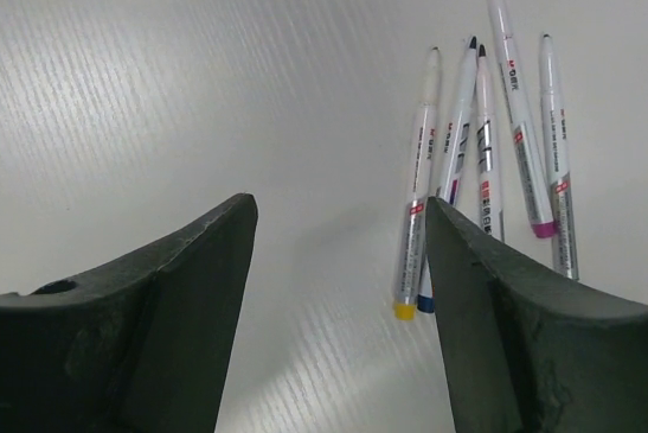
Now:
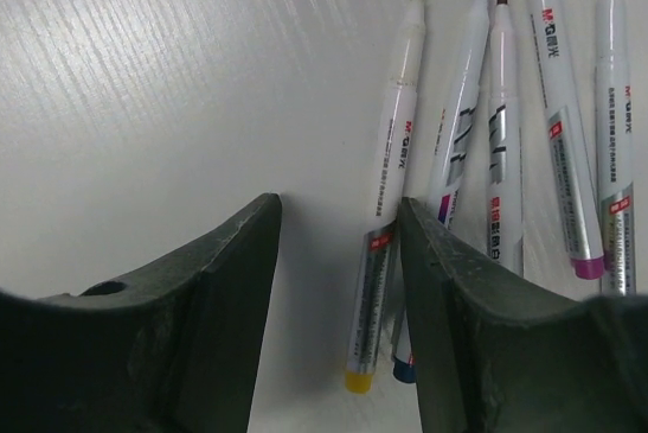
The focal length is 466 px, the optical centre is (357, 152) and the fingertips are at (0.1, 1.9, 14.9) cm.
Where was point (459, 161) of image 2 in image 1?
[462, 157]
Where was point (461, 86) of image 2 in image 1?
[460, 108]
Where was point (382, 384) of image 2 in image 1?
[418, 314]
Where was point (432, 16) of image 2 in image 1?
[443, 62]
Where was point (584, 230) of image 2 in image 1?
[540, 204]
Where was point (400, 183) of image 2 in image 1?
[428, 170]
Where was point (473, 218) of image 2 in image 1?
[471, 195]
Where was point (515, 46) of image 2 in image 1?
[491, 83]
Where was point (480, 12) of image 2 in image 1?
[471, 62]
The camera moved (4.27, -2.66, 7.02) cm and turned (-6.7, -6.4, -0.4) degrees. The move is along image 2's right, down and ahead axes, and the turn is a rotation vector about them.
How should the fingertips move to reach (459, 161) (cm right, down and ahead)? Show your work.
Match in image 1: (462, 157)
Lens distortion: small
With the camera's turn undone = (462, 157) rotated by (6.7, 6.4, 0.4) degrees = (519, 102)
Shift in x = 519 − 459 = 60 px
Pixels from centre = 519 − 357 = 162 px
Depth = (focal length × move right − pixels from centre × move ahead) / shift = (466 × 4.27 − 162 × 7.02) / 60 = (1989.82 − 1137.24) / 60 = 852.58 / 60 = 14.2 cm
Right of the camera = (x − centre x) × depth / focal length = (459 − 357) × 14.2 / 466 = 3.1 cm
Down from the camera = (y − centre y) × depth / focal length = (161 − 152) × 14.2 / 466 = 0.3 cm
From the fingertips = (right, down, depth) − fingertips = (3.1, 0.3, 14.2) − (0.1, 1.9, 14.9) = (3.0, -1.6, -0.7) cm
Would the fingertips close on that exact spot? maybe
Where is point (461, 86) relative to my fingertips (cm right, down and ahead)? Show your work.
Match in image 1: (460, 108)
Lens distortion: small
With the camera's turn undone = (460, 108) rotated by (6.7, 6.4, 0.4) degrees = (519, 51)
Shift in x = 519 − 461 = 58 px
Pixels from centre = 519 − 357 = 162 px
Depth = (focal length × move right − pixels from centre × move ahead) / shift = (466 × 4.27 − 162 × 7.02) / 58 = (1989.82 − 1137.24) / 58 = 852.58 / 58 = 14.7 cm
Right of the camera = (x − centre x) × depth / focal length = (461 − 357) × 14.7 / 466 = 3.3 cm
Down from the camera = (y − centre y) × depth / focal length = (86 − 152) × 14.7 / 466 = -2.1 cm
From the fingertips = (right, down, depth) − fingertips = (3.3, -2.1, 14.7) − (0.1, 1.9, 14.9) = (3.2, -4.0, -0.2) cm
Would the fingertips close on that exact spot? no
